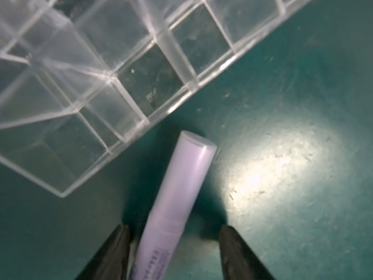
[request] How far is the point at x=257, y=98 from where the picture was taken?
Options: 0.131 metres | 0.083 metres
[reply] 0.083 metres
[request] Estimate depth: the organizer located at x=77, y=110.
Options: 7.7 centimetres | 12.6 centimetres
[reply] 7.7 centimetres
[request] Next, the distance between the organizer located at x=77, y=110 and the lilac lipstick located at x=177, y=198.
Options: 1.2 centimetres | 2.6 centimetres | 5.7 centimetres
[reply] 5.7 centimetres
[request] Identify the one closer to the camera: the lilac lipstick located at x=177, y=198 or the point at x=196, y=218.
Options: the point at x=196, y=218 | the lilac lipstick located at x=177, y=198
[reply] the lilac lipstick located at x=177, y=198
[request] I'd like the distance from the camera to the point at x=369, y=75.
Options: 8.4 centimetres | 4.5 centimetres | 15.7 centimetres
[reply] 8.4 centimetres
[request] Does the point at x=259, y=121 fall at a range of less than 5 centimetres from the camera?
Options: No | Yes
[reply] No
